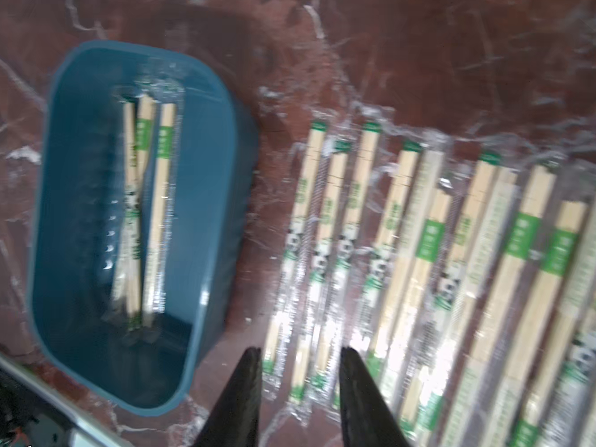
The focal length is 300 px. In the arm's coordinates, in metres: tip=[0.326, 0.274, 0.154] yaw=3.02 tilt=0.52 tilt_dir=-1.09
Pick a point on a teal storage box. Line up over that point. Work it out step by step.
Teal storage box: at (142, 374)
Where the gripper would land: (358, 250)
Error right in the image: about -0.168 m
Error up in the image: about -0.101 m
Image right, in the arm's axes = (cos(yaw), sin(yaw)) = (cos(3.02), sin(3.02)) = (-0.993, 0.121)
Image up, in the arm's axes = (-sin(yaw), cos(yaw)) = (-0.121, -0.993)
Move = error right * image right + error up * image up = -0.168 * (-0.993, 0.121) + (-0.101) * (-0.121, -0.993) = (0.179, 0.080) m
Target = tip + move = (0.326, 0.274) + (0.179, 0.080) = (0.505, 0.354) m
Distance to move = sqrt(0.179^2 + 0.080^2) = 0.196 m
Already lined up (within 0.02 m)? 0.196 >= 0.02, so no
